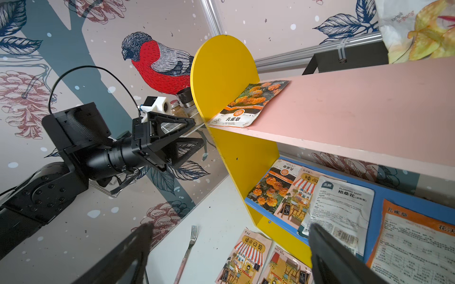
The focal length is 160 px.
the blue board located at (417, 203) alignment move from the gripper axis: Right 37.9 cm, down 16.2 cm.
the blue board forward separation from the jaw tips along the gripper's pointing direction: 17.4 cm.
